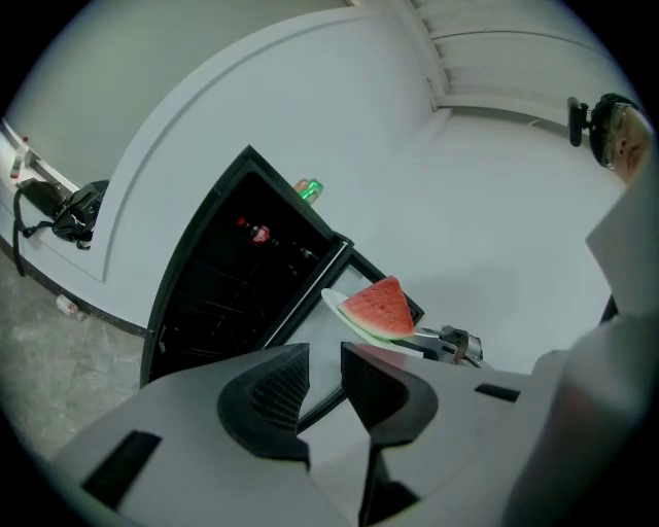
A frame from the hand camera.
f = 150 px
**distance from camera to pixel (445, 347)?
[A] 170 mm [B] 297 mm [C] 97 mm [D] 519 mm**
[A]

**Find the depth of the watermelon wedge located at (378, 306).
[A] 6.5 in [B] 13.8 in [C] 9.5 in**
[A]

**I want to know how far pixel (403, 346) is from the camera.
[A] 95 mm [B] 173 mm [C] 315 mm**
[B]

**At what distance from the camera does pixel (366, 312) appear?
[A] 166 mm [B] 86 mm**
[A]

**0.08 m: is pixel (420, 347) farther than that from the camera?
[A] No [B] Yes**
[B]

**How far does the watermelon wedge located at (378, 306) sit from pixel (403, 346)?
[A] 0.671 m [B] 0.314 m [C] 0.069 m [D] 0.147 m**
[C]

